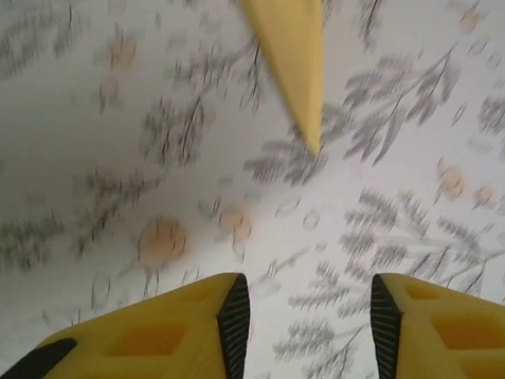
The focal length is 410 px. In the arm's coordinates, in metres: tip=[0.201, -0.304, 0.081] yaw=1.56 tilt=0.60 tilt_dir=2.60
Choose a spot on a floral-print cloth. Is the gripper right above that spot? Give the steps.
Floral-print cloth: at (137, 166)
Going straight down, the gripper lands at: (250, 240)
Gap right in the image ≈ -0.041 m
Gap up in the image ≈ 0.030 m
Image right, in the arm's axes = (cos(yaw), sin(yaw)) = (cos(1.56), sin(1.56)) = (0.011, 1.000)
Image up, in the arm's axes = (-sin(yaw), cos(yaw)) = (-1.000, 0.011)
Move = gap right × image right + gap up × image up = -0.041 × (0.011, 1.000) + 0.030 × (-1.000, 0.011) = (-0.030, -0.041) m
New position = tip + move = (0.201, -0.304) + (-0.030, -0.041) = (0.171, -0.345) m
Length of the move = √((-0.030)² + (-0.041)²) = 0.051 m
Lined up (within 0.02 m)? 0.051 ≥ 0.02, so no
